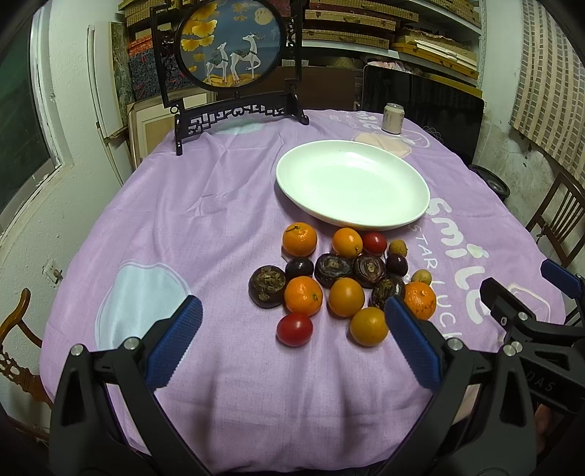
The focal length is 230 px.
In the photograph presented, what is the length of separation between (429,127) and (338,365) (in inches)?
59.67

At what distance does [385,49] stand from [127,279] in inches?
61.51

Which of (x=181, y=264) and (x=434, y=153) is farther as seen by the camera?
(x=434, y=153)

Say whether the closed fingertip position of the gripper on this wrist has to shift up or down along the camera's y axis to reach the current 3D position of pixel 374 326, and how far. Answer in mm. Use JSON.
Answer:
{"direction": "down", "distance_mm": 46}

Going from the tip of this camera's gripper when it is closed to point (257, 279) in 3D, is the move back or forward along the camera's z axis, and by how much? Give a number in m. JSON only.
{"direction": "forward", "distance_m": 0.085}

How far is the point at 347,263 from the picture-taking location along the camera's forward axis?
236 millimetres

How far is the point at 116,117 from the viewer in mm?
972

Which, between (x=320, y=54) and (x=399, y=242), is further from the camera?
(x=320, y=54)

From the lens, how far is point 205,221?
0.31 meters

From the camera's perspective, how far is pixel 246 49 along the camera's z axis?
1.439 ft

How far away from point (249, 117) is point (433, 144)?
564 millimetres

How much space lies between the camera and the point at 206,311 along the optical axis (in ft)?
0.68

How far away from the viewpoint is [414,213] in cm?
29.3

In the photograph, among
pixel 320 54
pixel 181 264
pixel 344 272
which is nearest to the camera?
pixel 344 272

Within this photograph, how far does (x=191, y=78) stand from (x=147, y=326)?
551mm

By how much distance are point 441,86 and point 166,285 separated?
64.08 inches

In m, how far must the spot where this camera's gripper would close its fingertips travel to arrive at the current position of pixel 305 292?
0.07

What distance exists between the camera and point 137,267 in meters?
0.24

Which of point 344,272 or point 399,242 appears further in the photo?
point 399,242

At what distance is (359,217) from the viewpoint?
1.006 feet

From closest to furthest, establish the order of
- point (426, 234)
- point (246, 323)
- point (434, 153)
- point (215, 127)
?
point (246, 323) → point (426, 234) → point (434, 153) → point (215, 127)

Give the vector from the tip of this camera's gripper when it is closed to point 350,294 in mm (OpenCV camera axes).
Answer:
(55, 23, 67)

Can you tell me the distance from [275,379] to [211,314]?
92 millimetres

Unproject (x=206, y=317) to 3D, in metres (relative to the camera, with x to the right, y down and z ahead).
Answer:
(-0.087, 0.086, 0.204)

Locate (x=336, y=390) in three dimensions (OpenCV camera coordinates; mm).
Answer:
(37, 134, 154)

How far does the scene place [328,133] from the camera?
1.821 feet

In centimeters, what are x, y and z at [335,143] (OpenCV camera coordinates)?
(8.9, -18.2, 43.0)
